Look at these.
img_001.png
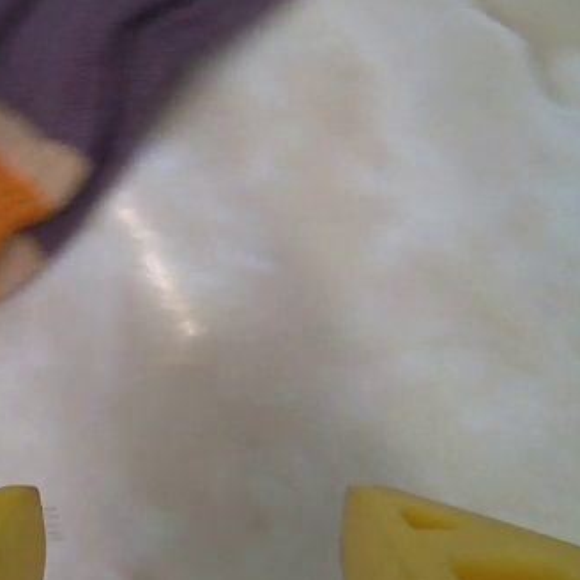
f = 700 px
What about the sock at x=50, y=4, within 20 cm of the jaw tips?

yes

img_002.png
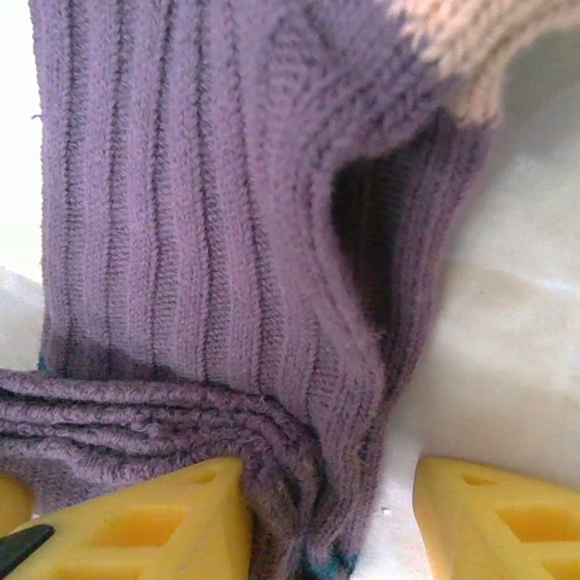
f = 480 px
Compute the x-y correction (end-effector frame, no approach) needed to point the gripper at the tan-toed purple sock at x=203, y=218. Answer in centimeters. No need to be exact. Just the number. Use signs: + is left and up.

[2, 5]

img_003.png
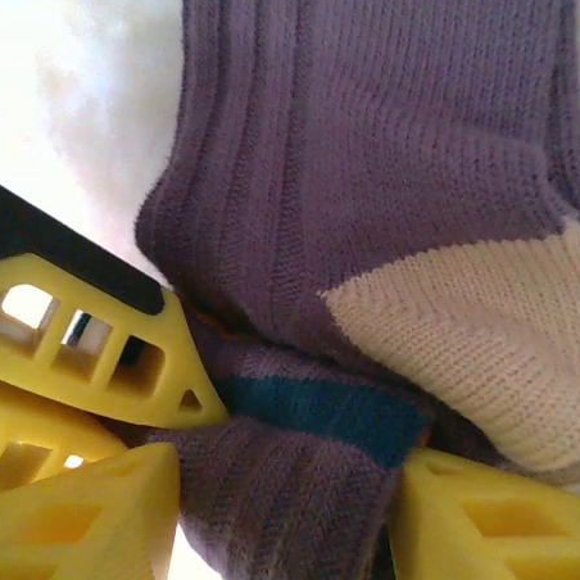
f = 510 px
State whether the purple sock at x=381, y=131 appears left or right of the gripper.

right

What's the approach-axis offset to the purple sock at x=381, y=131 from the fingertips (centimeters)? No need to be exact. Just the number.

3

